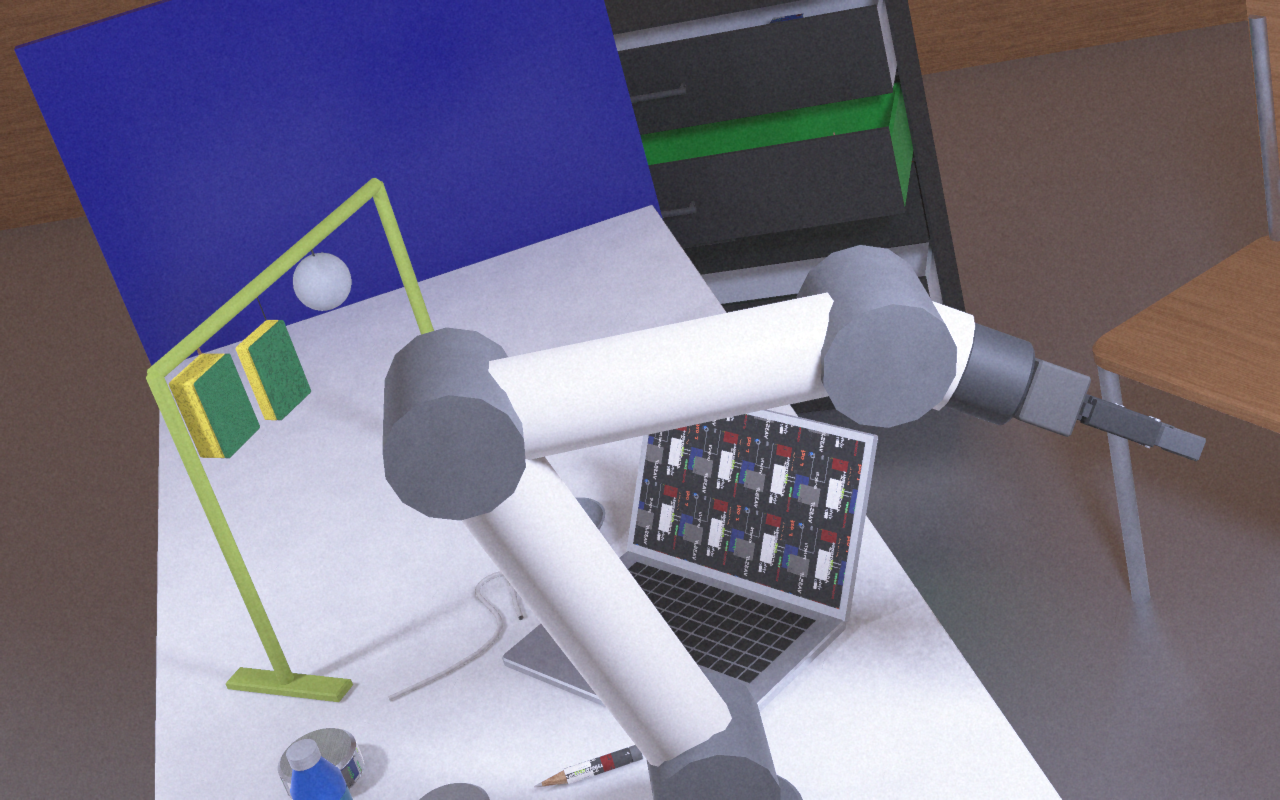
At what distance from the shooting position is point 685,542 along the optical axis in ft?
6.790

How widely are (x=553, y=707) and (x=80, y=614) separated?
2.018m

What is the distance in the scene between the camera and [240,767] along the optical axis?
1.978m

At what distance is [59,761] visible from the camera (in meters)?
3.246

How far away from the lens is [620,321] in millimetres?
2679

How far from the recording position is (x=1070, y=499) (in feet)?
10.381

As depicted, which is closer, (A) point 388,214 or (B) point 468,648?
(B) point 468,648

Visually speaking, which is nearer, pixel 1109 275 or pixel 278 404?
pixel 278 404

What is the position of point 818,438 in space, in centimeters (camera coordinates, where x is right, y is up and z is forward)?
(18.9, -4.1, 194.4)

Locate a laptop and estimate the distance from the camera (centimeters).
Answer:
(740, 547), 201.4 centimeters

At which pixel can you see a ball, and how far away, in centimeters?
(322, 281), 209.2 centimeters

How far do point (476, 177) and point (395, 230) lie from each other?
71.9 centimetres

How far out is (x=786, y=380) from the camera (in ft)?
4.782

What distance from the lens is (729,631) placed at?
6.394 feet

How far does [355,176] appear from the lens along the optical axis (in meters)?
2.889

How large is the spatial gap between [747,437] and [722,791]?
52.8 centimetres

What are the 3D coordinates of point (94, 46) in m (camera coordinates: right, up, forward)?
(-0.805, 0.521, 2.714)

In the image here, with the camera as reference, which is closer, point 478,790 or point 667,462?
point 478,790

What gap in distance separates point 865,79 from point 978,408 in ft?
5.740
